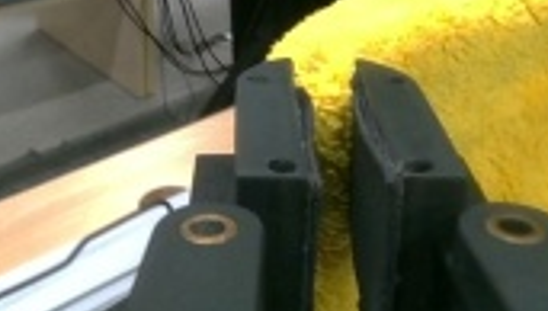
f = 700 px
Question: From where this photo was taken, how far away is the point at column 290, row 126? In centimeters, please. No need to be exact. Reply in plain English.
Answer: From the viewpoint of this photo, the point at column 290, row 126 is 9 cm away.

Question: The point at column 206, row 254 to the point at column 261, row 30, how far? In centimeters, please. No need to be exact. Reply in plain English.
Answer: Straight-line distance, the point at column 206, row 254 to the point at column 261, row 30: 176 cm.

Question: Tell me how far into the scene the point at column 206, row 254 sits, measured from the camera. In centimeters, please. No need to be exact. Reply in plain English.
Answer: From the lens, the point at column 206, row 254 is about 7 cm away.

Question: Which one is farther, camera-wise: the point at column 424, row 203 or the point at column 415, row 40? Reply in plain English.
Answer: Measured from the camera, the farther of the point at column 424, row 203 and the point at column 415, row 40 is the point at column 415, row 40.

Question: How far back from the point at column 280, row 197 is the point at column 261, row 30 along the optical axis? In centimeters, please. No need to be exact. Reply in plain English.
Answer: Depth-wise, the point at column 261, row 30 exceeds the point at column 280, row 197 by 171 cm.

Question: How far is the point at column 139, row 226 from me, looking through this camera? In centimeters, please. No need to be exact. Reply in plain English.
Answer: From the viewpoint of this photo, the point at column 139, row 226 is 49 cm away.

